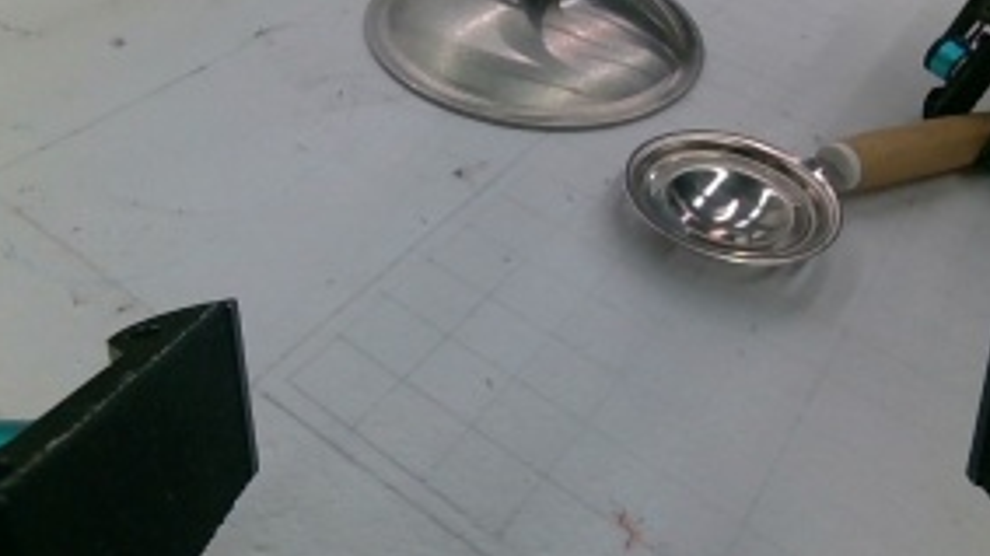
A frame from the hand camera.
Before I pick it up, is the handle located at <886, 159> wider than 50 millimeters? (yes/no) No
